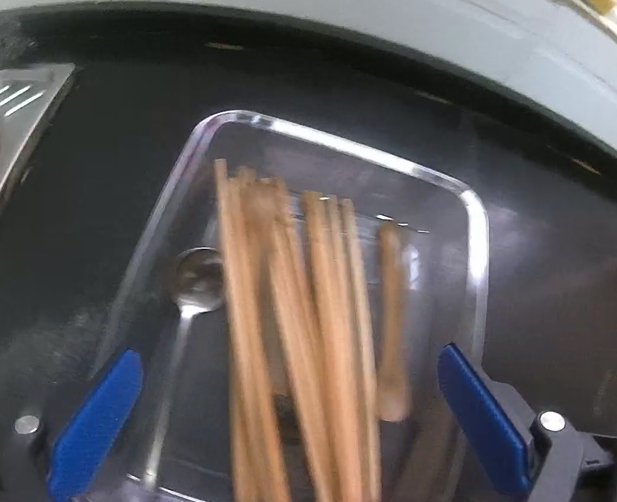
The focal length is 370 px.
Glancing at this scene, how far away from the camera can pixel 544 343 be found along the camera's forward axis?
0.270m

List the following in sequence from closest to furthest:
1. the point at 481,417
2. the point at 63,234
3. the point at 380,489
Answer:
the point at 481,417 → the point at 380,489 → the point at 63,234

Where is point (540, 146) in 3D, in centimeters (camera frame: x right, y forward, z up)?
(28.4, 36.6, 12.3)

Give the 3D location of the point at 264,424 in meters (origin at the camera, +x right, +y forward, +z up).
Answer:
(-0.024, 0.192, -0.099)

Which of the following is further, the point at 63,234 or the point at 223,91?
the point at 223,91

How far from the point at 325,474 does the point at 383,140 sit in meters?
0.268

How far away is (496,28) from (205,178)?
30.3 centimetres

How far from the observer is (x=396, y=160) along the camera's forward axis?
24.7 centimetres

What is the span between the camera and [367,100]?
32.8 centimetres

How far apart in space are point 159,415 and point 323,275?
0.141m

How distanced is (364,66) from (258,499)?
1.238ft

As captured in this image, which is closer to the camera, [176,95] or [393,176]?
[393,176]

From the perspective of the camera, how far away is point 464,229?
0.806ft

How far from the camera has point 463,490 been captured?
0.212 metres

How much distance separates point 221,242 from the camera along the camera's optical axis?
0.240 meters

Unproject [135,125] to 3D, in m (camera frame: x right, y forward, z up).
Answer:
(-0.145, 0.270, 0.105)

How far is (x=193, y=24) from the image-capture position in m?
0.300

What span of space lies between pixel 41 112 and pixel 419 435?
40.9 cm

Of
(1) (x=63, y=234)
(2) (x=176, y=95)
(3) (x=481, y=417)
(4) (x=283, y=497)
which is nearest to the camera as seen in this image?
(3) (x=481, y=417)

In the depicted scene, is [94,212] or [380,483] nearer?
[380,483]

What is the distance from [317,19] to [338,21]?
0.020m

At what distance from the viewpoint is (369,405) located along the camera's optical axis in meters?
0.220

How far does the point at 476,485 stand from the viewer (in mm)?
215
